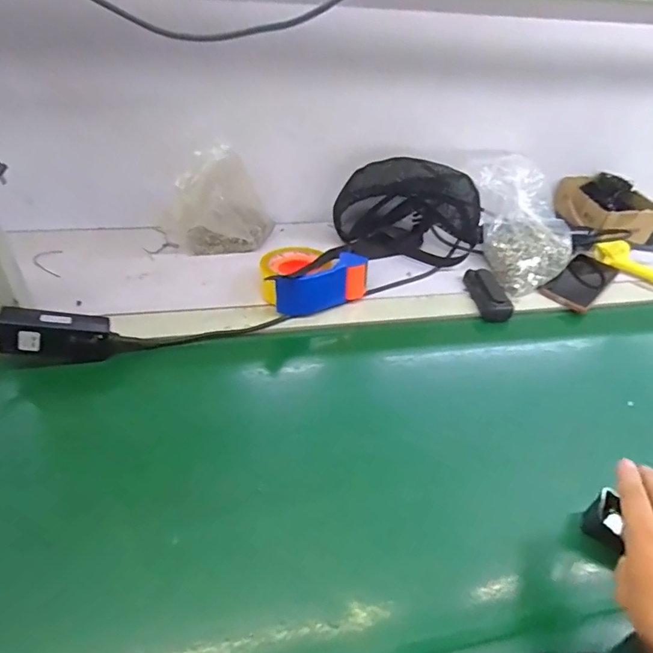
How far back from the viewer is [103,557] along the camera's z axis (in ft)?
2.302

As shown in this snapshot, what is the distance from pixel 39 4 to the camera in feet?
2.013

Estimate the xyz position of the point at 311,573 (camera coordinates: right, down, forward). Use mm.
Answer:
(-27, 452, 853)

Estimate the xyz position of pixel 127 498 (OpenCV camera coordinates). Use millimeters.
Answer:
(-306, 264, 715)

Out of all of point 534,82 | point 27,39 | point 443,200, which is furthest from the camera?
point 534,82

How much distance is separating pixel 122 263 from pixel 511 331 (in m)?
0.634

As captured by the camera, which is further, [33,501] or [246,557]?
[246,557]

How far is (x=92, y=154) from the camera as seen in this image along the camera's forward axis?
2.886 feet

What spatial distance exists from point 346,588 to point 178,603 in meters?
0.295

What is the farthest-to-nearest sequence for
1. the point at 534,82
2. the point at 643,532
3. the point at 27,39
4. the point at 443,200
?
the point at 534,82 → the point at 443,200 → the point at 27,39 → the point at 643,532

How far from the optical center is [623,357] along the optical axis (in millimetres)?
829

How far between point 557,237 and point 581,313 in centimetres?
13.5

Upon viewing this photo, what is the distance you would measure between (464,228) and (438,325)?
0.195m

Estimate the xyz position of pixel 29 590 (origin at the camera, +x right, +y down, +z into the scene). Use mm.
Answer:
(-412, 365, 645)

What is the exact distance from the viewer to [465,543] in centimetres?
83.8

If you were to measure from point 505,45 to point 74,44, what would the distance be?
848mm

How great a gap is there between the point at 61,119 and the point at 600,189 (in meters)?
1.000

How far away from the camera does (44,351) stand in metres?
0.558

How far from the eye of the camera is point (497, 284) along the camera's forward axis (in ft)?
2.492

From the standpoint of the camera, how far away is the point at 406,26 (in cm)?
96.4

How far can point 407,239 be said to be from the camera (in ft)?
2.806

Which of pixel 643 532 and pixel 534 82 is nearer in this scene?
pixel 643 532

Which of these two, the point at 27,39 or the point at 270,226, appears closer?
the point at 27,39
